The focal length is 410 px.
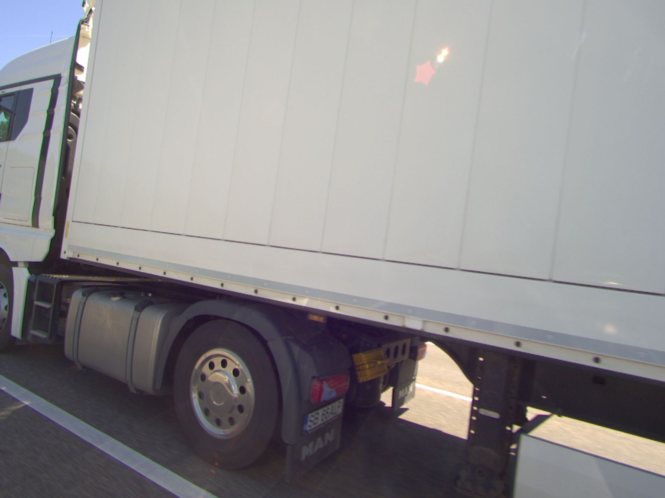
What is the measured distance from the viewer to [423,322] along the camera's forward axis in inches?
79.8

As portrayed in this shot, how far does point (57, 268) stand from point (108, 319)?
29.8 inches

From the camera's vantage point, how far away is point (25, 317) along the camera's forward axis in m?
4.21

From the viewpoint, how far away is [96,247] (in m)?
3.69

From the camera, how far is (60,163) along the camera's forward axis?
4.04m

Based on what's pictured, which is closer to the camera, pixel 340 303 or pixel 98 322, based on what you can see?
pixel 340 303

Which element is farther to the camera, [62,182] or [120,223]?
[62,182]

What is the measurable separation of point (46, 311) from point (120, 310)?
1.20 metres

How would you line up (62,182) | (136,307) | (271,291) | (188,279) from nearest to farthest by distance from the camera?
(271,291) → (188,279) → (136,307) → (62,182)

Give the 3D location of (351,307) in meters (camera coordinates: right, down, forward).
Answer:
(0.10, 0.30, 2.20)

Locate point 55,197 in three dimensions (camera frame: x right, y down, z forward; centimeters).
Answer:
(-275, -49, 402)

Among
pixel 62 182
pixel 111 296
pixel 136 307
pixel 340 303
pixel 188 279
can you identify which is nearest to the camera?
pixel 340 303

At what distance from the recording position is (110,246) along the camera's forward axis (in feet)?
11.7

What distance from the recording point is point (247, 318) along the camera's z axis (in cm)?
291

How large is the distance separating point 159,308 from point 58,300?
1311 mm

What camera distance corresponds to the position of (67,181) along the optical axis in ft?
13.0

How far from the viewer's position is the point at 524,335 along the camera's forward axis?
1.94 metres

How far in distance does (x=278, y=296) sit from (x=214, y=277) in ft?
1.93

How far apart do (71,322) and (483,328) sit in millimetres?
3549

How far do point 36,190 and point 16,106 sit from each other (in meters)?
0.99

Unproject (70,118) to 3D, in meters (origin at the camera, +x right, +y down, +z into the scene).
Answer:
(-2.60, -1.24, 4.03)

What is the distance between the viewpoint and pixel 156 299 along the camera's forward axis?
364 centimetres

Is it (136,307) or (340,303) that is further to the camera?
(136,307)
